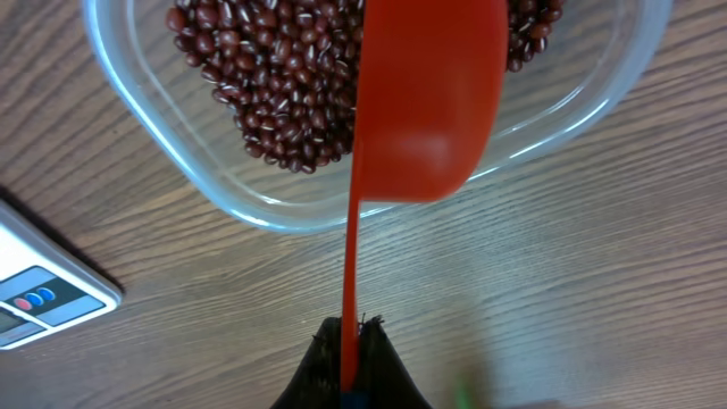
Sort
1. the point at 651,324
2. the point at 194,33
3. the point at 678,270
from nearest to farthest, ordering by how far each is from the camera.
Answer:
the point at 194,33 < the point at 678,270 < the point at 651,324

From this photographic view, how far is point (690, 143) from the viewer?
0.193m

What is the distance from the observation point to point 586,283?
0.254 meters

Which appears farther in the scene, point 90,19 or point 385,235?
point 385,235

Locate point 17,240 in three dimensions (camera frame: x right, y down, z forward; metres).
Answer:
(-0.222, 0.024, 0.237)

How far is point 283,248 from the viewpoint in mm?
255

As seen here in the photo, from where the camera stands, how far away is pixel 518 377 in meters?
0.322

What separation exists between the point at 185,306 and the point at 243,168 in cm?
14.7

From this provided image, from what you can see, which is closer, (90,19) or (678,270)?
(90,19)

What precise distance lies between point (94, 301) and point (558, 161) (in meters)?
0.332

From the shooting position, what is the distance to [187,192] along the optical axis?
0.234m

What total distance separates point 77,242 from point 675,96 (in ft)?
1.242

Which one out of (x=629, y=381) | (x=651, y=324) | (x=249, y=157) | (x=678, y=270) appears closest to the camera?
(x=249, y=157)

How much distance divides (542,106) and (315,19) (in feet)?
0.401

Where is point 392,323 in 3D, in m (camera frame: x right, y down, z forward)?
(0.025, 0.095, 0.292)

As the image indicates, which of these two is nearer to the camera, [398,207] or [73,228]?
[398,207]

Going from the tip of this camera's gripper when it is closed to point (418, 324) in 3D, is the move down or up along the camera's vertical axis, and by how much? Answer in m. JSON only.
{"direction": "down", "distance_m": 0.061}

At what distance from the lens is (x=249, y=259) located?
0.861 ft

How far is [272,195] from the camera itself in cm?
23.0

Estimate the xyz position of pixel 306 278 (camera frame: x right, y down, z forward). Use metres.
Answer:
(-0.040, 0.056, 0.270)

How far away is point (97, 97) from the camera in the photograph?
201 millimetres

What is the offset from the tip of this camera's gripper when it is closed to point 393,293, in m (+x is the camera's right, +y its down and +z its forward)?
(0.025, 0.032, 0.178)

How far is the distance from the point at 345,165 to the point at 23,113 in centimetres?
18.7

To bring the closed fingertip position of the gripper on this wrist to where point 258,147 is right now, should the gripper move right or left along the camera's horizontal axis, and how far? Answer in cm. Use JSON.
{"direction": "left", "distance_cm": 4.4}

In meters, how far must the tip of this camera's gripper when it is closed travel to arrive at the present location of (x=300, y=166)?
0.090

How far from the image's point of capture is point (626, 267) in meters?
0.243

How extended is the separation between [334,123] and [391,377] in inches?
4.58
